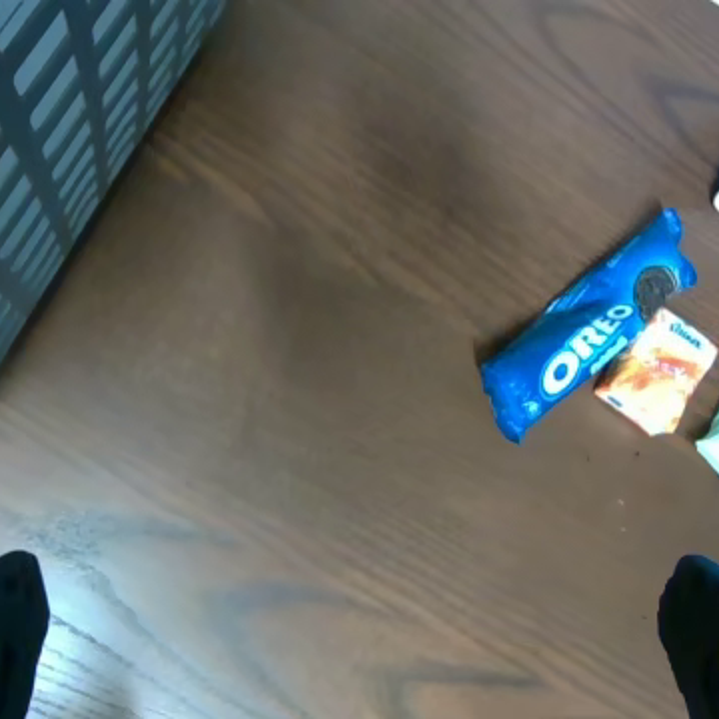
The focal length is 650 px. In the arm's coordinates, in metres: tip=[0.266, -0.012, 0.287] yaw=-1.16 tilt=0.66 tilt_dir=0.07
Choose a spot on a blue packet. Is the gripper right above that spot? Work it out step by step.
Blue packet: at (592, 320)
Going straight down, the gripper lands at: (219, 495)
Error right in the picture ≈ 0.226 m
Error up in the picture ≈ 0.110 m
Picture right, in the arm's axes = (cos(yaw), sin(yaw)) = (cos(-1.16), sin(-1.16)) = (0.399, -0.917)
Picture up, in the arm's axes = (-sin(yaw), cos(yaw)) = (0.917, 0.399)
Move = error right × picture right + error up × picture up = 0.226 × (0.399, -0.917) + 0.110 × (0.917, 0.399) = (0.191, -0.163) m
Goal = tip + move = (0.266, -0.012) + (0.191, -0.163) = (0.457, -0.175) m
Distance to move = √(0.191² + (-0.163)²) = 0.251 m
Lined up (within 0.02 m)? 0.251 ≥ 0.02, so no
